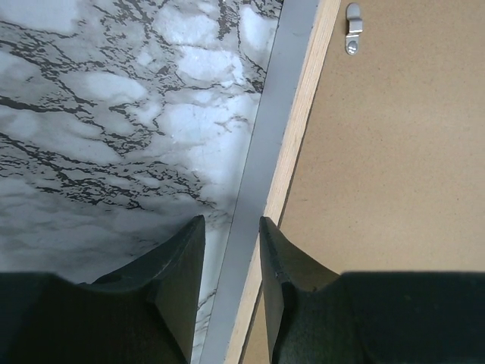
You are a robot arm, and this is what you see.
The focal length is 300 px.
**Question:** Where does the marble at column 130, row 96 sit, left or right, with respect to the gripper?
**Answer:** Left

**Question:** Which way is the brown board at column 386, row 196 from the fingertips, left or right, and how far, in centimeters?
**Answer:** Right by 12.1 centimeters

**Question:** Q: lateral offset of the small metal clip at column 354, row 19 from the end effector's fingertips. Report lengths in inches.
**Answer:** Right by 2.7 inches

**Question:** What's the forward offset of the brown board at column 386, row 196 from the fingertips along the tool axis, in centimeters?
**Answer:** 6.4 centimeters

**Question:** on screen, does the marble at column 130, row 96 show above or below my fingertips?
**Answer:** Above

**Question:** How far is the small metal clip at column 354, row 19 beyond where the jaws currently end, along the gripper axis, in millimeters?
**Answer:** 95 millimeters

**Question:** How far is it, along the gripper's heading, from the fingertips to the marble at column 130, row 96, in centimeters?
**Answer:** 1.1 centimeters

